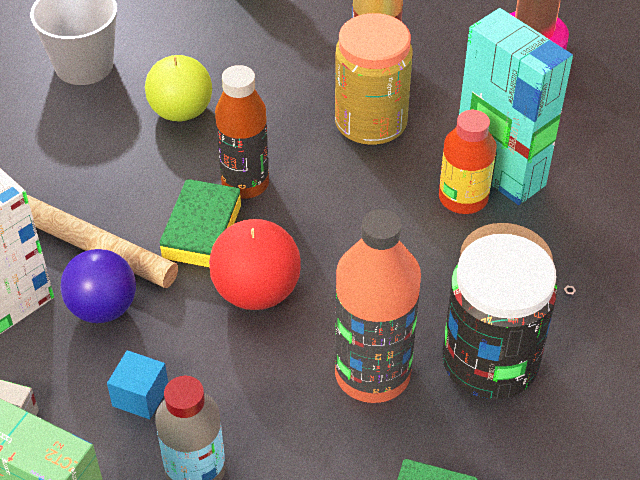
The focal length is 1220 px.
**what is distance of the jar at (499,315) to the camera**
0.97 metres.

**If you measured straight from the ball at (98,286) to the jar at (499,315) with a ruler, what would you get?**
0.35 metres.

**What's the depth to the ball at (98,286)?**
1.07 metres.

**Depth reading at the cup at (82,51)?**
1.27 metres.

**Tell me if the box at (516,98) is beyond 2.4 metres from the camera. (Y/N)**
N.

